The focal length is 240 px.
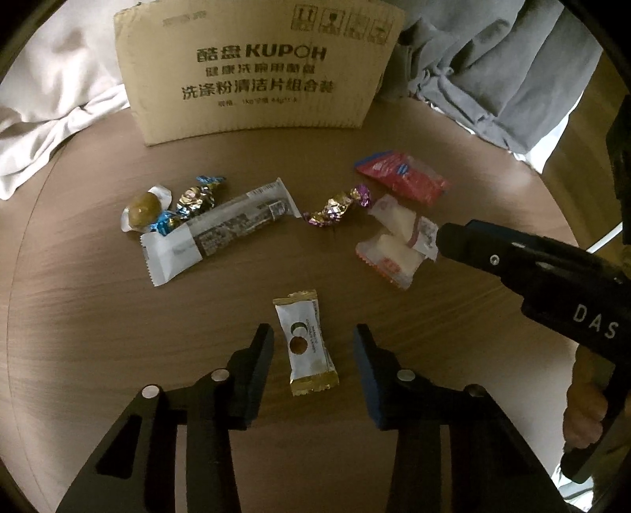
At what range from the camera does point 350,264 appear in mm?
159

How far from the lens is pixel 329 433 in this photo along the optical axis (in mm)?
112

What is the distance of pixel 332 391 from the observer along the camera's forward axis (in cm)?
12.3

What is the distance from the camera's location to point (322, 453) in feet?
0.35

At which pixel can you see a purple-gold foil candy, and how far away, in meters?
(335,205), 0.158 meters

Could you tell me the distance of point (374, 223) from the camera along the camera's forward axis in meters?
0.18

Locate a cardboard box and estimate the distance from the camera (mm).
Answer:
(256,67), 141 mm

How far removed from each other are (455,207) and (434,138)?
0.447ft

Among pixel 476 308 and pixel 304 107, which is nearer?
pixel 476 308

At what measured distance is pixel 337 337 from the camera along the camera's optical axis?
0.14 m

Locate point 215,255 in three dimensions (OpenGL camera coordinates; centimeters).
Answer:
(-6.1, 0.8, -14.5)

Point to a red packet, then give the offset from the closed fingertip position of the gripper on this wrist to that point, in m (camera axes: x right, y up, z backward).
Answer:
[402, 176], offset (0.073, 0.109, -0.046)

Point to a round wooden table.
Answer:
[99, 316]

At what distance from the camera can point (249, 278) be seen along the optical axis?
0.469ft

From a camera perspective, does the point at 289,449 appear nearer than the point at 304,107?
Yes

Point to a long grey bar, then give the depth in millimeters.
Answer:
[221, 229], 138 millimeters

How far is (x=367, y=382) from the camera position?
8.4 cm

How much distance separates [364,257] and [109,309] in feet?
0.57

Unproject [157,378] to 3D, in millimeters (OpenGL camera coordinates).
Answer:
(-88, -62, -107)

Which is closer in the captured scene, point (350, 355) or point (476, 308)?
point (350, 355)

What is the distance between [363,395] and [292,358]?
0.156 feet

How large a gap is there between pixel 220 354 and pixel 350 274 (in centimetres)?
9.4
